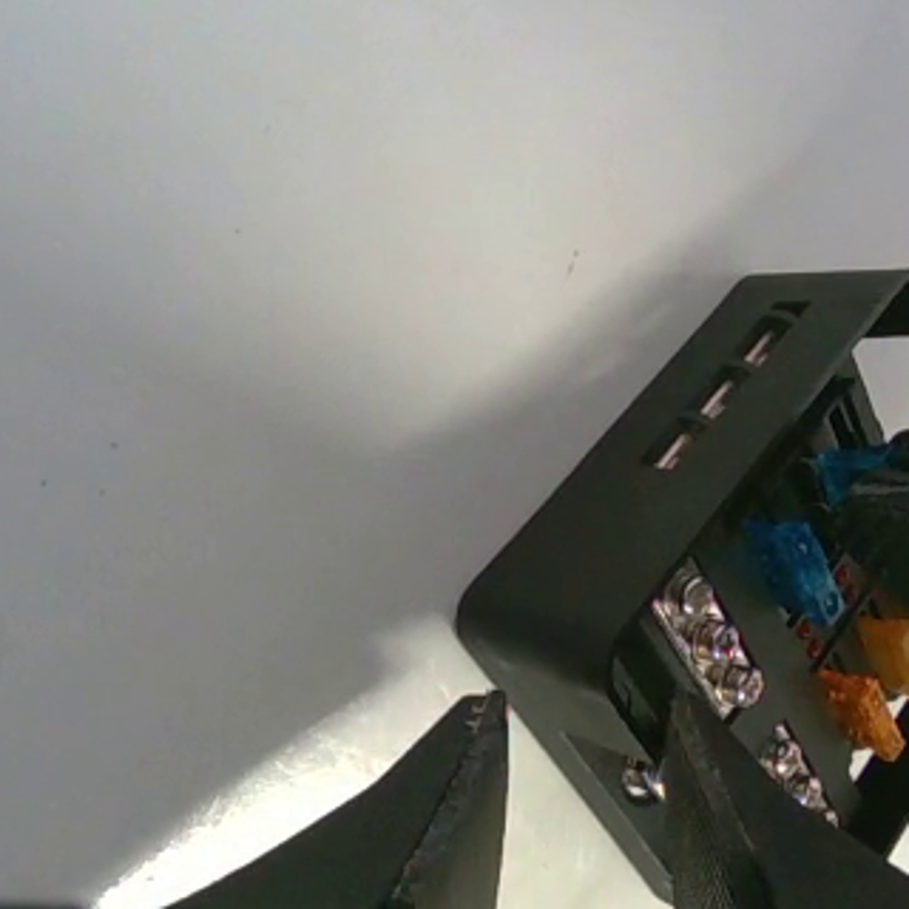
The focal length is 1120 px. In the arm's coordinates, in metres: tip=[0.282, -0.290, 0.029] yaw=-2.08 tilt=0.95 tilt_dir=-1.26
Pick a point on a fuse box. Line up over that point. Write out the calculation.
Fuse box: pixel (614, 526)
Where the gripper would land: (539, 706)
Error right in the picture ≈ 0.016 m
Error up in the picture ≈ 0.022 m
Picture right, in the arm's axes = (cos(yaw), sin(yaw)) = (cos(-2.08), sin(-2.08)) = (-0.487, -0.873)
Picture up, in the arm's axes = (-sin(yaw), cos(yaw)) = (0.873, -0.487)
Move = error right × picture right + error up × picture up = 0.016 × (-0.487, -0.873) + 0.022 × (0.873, -0.487) = (0.011, -0.025) m
New position = tip + move = (0.282, -0.290) + (0.011, -0.025) = (0.293, -0.315) m
Distance to move = √(0.011² + (-0.025)²) = 0.027 m
Lined up to begin with (within 0.02 m)? 0.027 ≥ 0.02, so no
